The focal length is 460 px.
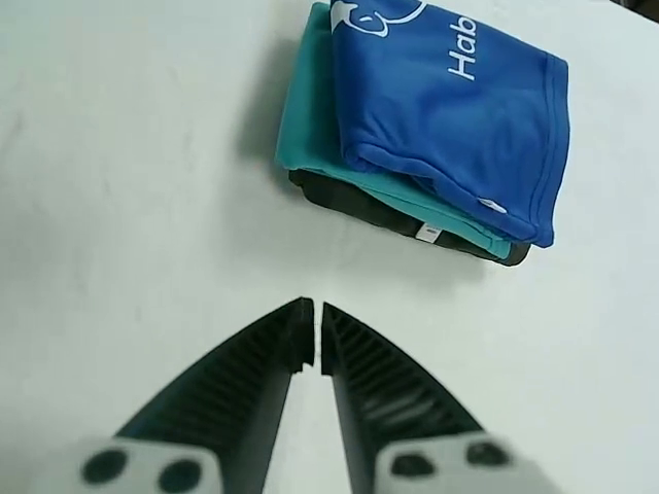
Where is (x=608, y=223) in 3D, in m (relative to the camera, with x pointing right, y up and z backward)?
(0.224, 0.020, -0.391)

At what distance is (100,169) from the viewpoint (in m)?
0.269

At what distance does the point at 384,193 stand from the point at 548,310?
172 mm

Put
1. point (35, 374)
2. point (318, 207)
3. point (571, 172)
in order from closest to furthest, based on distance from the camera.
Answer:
point (35, 374)
point (318, 207)
point (571, 172)

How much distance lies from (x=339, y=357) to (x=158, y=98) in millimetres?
242

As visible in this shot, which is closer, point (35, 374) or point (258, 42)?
point (35, 374)

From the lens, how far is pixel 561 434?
1.078 ft

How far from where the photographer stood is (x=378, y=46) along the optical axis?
26.3 cm

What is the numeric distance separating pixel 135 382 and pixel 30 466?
0.196ft

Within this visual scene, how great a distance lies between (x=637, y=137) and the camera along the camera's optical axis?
0.429 metres

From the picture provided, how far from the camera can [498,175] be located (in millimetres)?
272

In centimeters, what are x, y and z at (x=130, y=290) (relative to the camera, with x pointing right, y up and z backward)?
(-11.7, -2.4, -25.9)

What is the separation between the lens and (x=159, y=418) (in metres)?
0.087

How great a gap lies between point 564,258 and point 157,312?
0.300 m

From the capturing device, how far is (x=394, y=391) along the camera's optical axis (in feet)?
0.322

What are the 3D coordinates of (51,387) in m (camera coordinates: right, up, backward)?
(-0.146, -0.071, -0.236)

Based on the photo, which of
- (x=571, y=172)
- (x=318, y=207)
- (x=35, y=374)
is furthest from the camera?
(x=571, y=172)

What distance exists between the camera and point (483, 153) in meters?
0.270

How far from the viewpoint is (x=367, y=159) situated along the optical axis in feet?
0.747

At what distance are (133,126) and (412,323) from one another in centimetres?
21.5

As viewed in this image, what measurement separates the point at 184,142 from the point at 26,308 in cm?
12.7

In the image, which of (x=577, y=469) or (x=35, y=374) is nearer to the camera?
(x=35, y=374)

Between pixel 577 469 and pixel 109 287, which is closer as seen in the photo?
pixel 109 287
